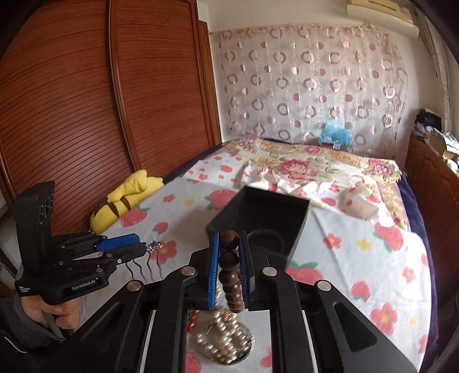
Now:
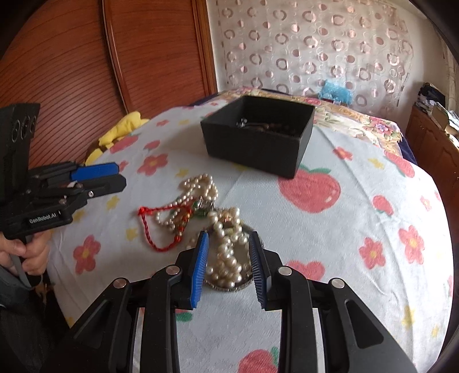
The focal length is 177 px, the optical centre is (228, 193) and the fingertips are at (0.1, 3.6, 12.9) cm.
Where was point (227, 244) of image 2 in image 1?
[226, 335]
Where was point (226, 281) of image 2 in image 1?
[225, 358]
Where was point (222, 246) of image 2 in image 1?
[222, 337]
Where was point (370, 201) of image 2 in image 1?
[349, 289]
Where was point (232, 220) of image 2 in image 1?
[231, 321]
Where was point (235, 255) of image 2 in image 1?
[232, 341]
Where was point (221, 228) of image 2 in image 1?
[222, 325]
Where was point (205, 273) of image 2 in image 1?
[211, 352]
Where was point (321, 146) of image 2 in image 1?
[313, 236]
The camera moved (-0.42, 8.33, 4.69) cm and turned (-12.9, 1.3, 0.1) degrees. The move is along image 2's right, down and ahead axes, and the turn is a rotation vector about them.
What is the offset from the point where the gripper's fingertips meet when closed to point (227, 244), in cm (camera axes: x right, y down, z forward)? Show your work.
Same point in image 1: (226, 335)
Lens distortion: too large to triangulate
Estimated depth: about 13.1 cm
Right of the camera = (x - centre x) * depth / focal length = (227 - 228) * 13.1 / 177 = -0.1 cm
Down from the camera = (y - centre y) * depth / focal length = (244 - 193) * 13.1 / 177 = 3.8 cm
Offset = (right, down, depth) - fingertips = (-0.1, 3.8, 13.1) - (0.1, 3.6, 12.9) = (-0.2, 0.2, 0.2) cm
Between the fingers? yes
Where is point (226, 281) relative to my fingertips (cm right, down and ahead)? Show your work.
Same point in image 1: (225, 358)
Lens distortion: too large to triangulate
Estimated depth: about 12.2 cm
Right of the camera: about -0.2 cm
Down from the camera: about 6.6 cm
Offset = (right, down, depth) - fingertips = (-0.2, 6.6, 12.2) - (0.1, 3.6, 12.9) = (-0.3, 3.0, -0.7) cm
Between the fingers? no
